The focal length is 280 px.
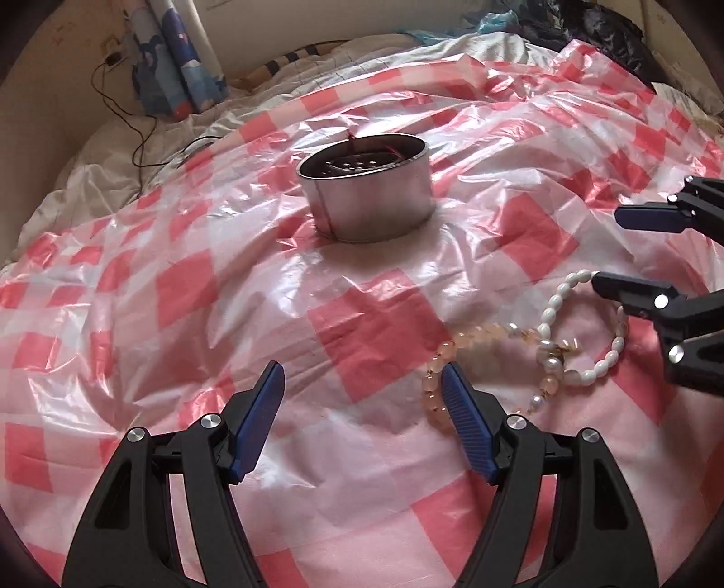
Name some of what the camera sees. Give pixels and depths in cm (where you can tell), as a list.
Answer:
- red-and-white checked plastic sheet (180, 289): 17.5 cm
- blue patterned curtain (177, 59)
- white oval-bead bracelet (554, 303)
- round metal tin (369, 194): 16.4 cm
- black cable (142, 141)

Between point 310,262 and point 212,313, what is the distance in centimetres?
7.7

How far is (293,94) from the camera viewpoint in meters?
0.513

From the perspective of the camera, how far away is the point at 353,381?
0.421ft

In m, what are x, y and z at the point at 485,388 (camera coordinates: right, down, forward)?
(0.057, 0.042, 0.113)

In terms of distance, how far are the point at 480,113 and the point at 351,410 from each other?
388mm

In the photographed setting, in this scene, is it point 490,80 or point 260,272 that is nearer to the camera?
point 260,272

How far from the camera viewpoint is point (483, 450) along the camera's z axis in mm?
68

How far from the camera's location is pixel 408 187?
168 mm

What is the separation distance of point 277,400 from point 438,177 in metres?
0.206

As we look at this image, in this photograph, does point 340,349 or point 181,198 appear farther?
point 181,198

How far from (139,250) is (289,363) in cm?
25.1

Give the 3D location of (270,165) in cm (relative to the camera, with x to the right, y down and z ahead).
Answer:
(-10.1, -14.6, 27.9)

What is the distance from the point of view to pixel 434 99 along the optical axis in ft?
1.123

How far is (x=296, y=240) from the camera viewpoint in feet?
0.669

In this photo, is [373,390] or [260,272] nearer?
[373,390]

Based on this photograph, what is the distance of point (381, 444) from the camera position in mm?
111

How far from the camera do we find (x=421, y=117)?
29.8cm
